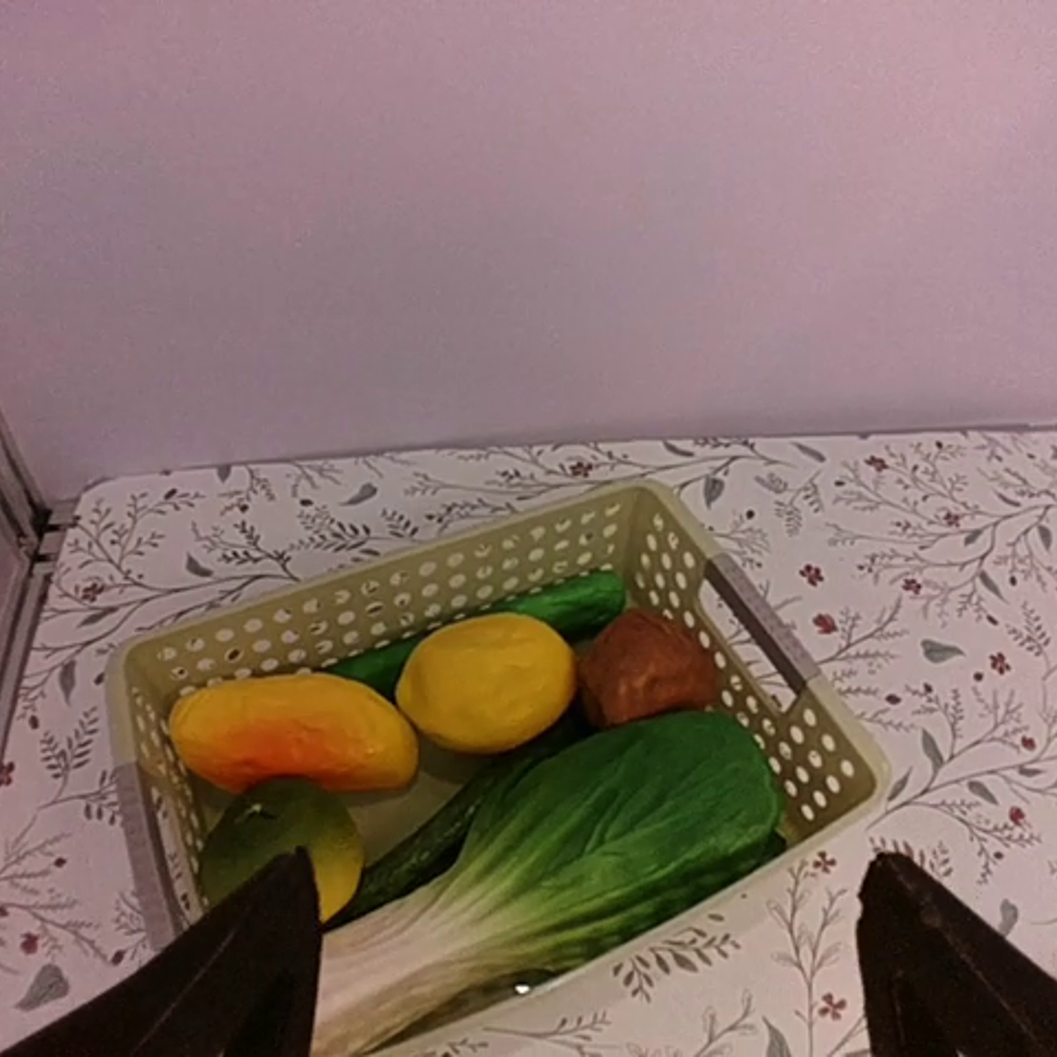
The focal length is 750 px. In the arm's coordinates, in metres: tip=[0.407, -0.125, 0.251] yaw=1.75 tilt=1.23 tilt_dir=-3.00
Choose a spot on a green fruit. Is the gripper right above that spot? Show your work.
Green fruit: at (282, 815)
Going straight down, the gripper lands at: (531, 1043)
Offset right in the image ≈ -0.106 m
Offset up in the image ≈ 0.077 m
Image right, in the arm's axes = (cos(yaw), sin(yaw)) = (cos(1.75), sin(1.75)) = (-0.178, 0.984)
Image up, in the arm's axes = (-sin(yaw), cos(yaw)) = (-0.984, -0.178)
Move = offset right × image right + offset up × image up = -0.106 × (-0.178, 0.984) + 0.077 × (-0.984, -0.178) = (-0.057, -0.118) m
Target = tip + move = (0.407, -0.125) + (-0.057, -0.118) = (0.350, -0.243) m
Distance to move = √((-0.057)² + (-0.118)²) = 0.131 m
Lined up (within 0.02 m)? 0.131 ≥ 0.02, so no
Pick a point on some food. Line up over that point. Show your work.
Food: at (322, 727)
Going straight down, the gripper lands at: (531, 1043)
Offset right in the image ≈ -0.099 m
Offset up in the image ≈ 0.124 m
Image right, in the arm's axes = (cos(yaw), sin(yaw)) = (cos(1.75), sin(1.75)) = (-0.178, 0.984)
Image up, in the arm's axes = (-sin(yaw), cos(yaw)) = (-0.984, -0.178)
Move = offset right × image right + offset up × image up = -0.099 × (-0.178, 0.984) + 0.124 × (-0.984, -0.178) = (-0.104, -0.119) m
Target = tip + move = (0.407, -0.125) + (-0.104, -0.119) = (0.303, -0.244) m
Distance to move = √((-0.104)² + (-0.119)²) = 0.158 m
Lined up before the move (within 0.02 m)? 0.158 ≥ 0.02, so no
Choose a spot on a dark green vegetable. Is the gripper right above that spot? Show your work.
Dark green vegetable: at (578, 606)
Going straight down, the gripper lands at: (531, 1043)
Offset right in the image ≈ 0.016 m
Offset up in the image ≈ 0.219 m
Image right, in the arm's axes = (cos(yaw), sin(yaw)) = (cos(1.75), sin(1.75)) = (-0.178, 0.984)
Image up, in the arm's axes = (-sin(yaw), cos(yaw)) = (-0.984, -0.178)
Move = offset right × image right + offset up × image up = 0.016 × (-0.178, 0.984) + 0.219 × (-0.984, -0.178) = (-0.218, -0.023) m
Target = tip + move = (0.407, -0.125) + (-0.218, -0.023) = (0.189, -0.148) m
Distance to move = √((-0.218)² + (-0.023)²) = 0.219 m
Lined up (within 0.02 m)? 0.219 ≥ 0.02, so no
